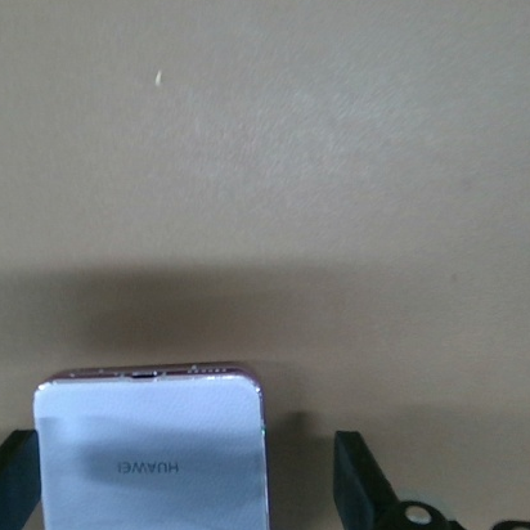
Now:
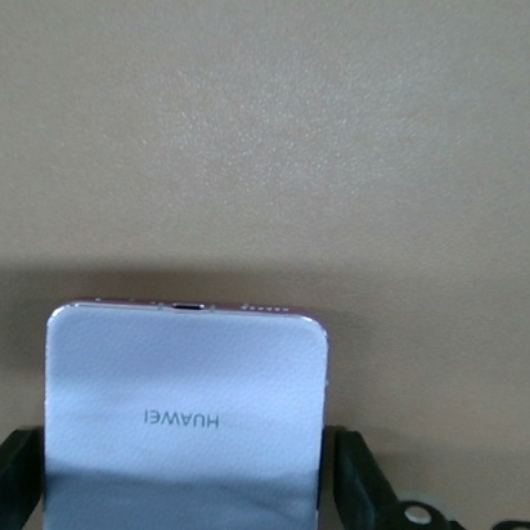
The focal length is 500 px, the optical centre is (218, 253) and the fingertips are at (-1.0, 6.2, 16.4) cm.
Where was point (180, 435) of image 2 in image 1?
[148, 481]
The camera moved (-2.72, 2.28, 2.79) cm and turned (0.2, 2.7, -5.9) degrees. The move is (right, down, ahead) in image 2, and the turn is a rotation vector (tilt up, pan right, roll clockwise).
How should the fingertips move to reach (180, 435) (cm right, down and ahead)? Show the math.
Match in image 1: (148, 481)
Lens distortion: small
Without the rotation = (148, 481) rotated by (-0.2, -2.7, 5.9) degrees = (100, 475)
Parallax in x = 100 - 180 = -80 px
Pixels from centre = 100 - 218 = -118 px
Depth = (focal length · move right - pixels from centre · move ahead) / parallax = (500 · (-2.72) - (-118) · 2.79) / (-80) = (-1360 - (-329.22)) / (-80) = -1030.78 / (-80) = 12.9 cm
Right of the camera = (x - centre x) · depth / focal length = (180 - 218) · 12.9 / 500 = -1.0 cm
Down from the camera = (y - centre y) · depth / focal length = (435 - 253) · 12.9 / 500 = 4.7 cm
From the fingertips = (right, down, depth) - fingertips = (-1.0, 4.7, 12.9) - (-1.0, 6.2, 16.4) = (0.0, -1.5, -3.5) cm
Is that point where the fingertips would close? no
